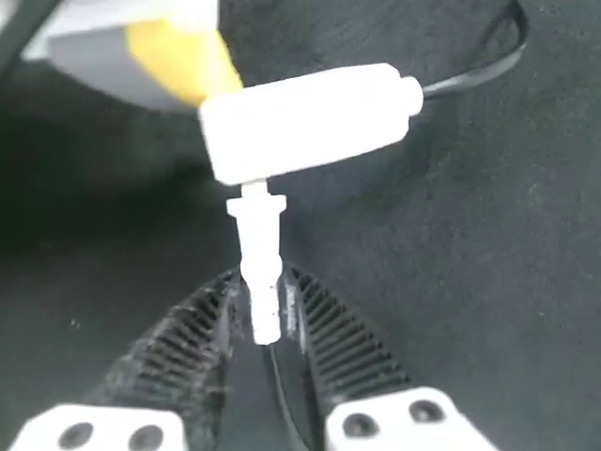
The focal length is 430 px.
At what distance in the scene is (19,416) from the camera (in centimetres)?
15.9

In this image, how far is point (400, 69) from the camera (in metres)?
0.186

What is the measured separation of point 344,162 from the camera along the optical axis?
7.21 inches

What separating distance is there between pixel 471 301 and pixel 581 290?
0.065m

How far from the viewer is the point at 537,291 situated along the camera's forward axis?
0.212 m

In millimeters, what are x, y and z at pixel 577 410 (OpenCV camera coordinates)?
(150, 101, 225)

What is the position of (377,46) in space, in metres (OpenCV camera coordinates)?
(0.035, -0.074, 0.182)

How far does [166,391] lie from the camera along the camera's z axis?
0.083 m

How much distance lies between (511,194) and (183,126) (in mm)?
153

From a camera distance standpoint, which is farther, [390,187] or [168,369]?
[390,187]

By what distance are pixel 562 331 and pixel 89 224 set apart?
22.8cm

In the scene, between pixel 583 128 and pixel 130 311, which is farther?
pixel 583 128

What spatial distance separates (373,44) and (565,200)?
12.4 centimetres

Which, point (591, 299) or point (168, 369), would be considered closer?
point (168, 369)

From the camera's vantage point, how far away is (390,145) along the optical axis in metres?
0.187

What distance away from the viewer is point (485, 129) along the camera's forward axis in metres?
0.198

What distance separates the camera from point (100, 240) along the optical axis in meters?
0.162
